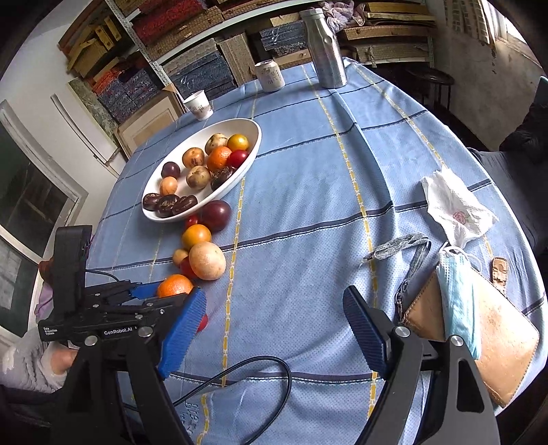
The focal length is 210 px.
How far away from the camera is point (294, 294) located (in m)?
0.20

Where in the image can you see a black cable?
(290, 378)

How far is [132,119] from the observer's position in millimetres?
1146

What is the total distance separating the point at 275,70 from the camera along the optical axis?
0.43 metres

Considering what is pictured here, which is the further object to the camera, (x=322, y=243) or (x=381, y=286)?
(x=322, y=243)

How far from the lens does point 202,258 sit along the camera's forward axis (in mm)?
218

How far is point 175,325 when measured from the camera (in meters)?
0.08

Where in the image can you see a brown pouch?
(496, 345)

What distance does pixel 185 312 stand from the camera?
88 mm

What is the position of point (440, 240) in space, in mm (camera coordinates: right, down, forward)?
(172, 8, 170)

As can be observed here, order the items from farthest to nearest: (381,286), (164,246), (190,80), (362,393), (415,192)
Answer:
(190,80)
(164,246)
(415,192)
(381,286)
(362,393)

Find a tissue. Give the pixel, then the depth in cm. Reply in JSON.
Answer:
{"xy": [455, 210], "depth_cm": 16.8}

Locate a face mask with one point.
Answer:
(455, 297)

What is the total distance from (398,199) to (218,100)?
2.079 ft

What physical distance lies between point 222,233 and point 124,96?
172.1 cm

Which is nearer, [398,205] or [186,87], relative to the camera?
[398,205]

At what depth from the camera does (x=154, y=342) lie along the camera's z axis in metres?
0.07

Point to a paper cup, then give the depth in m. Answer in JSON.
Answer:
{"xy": [198, 104], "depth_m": 0.498}

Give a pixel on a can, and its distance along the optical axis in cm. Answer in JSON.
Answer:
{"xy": [270, 76], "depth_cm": 44.0}

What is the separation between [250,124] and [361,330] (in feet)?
1.21

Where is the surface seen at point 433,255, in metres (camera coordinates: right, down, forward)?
(0.158, 0.022, 0.168)

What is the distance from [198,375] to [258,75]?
638mm

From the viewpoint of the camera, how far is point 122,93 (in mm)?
1032
